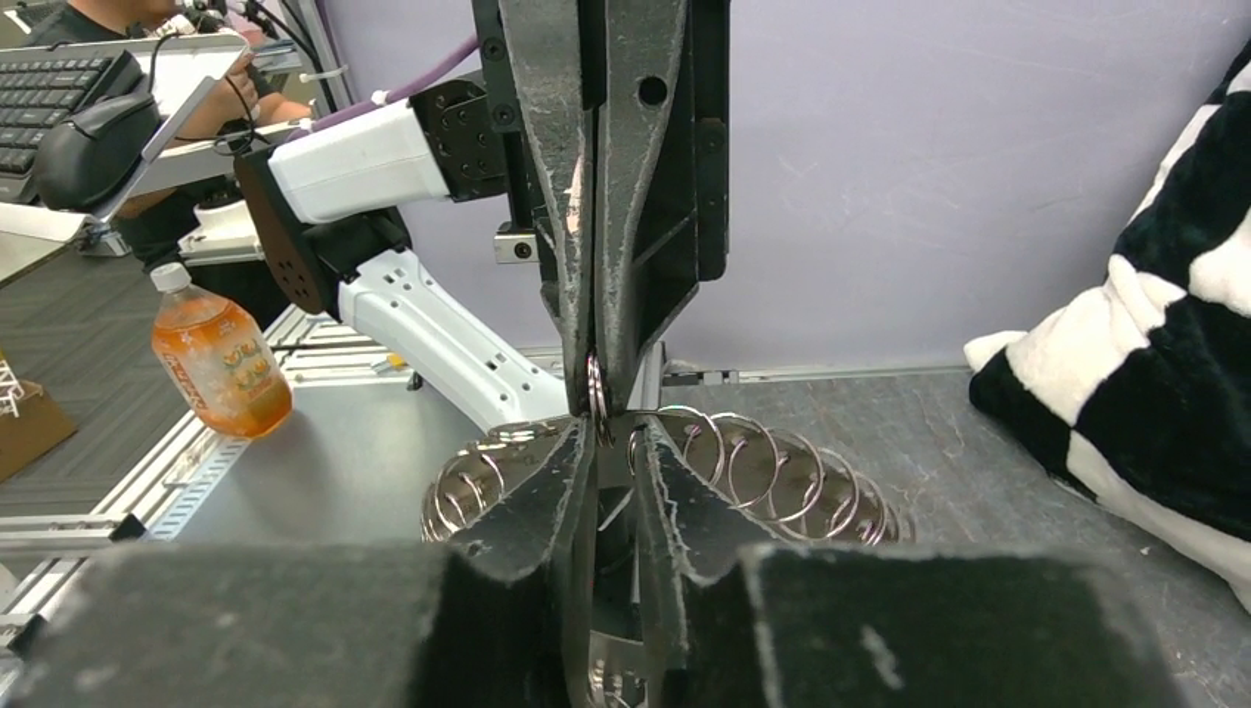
Toward the orange bottle: must the pillow at (1114, 387) shift left or right in the frame?
A: left
B: right
A
Suppose the fingers open to 24 centimetres. Is the orange bottle narrow enough to slip between them?
A: No
B: Yes
B
